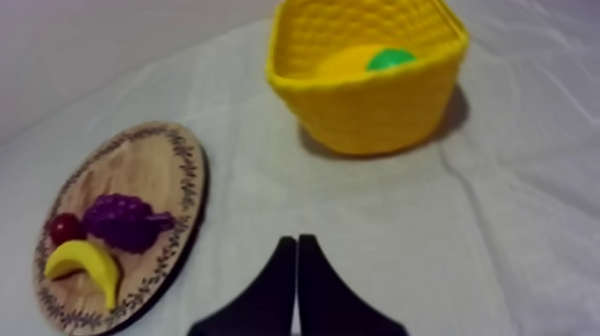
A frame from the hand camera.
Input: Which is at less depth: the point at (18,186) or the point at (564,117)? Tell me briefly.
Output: Pretty sure it's the point at (564,117).
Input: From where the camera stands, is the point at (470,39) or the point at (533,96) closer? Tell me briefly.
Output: Looks like the point at (533,96).
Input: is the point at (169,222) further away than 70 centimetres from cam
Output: no
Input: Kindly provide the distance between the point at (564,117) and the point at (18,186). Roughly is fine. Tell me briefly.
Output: Just about 88 centimetres.
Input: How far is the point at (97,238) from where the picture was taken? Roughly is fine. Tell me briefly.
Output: About 32 centimetres from the camera.
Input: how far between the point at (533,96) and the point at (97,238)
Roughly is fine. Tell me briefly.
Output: approx 50 centimetres
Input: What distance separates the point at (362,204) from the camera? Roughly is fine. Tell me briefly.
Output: About 30 centimetres from the camera.
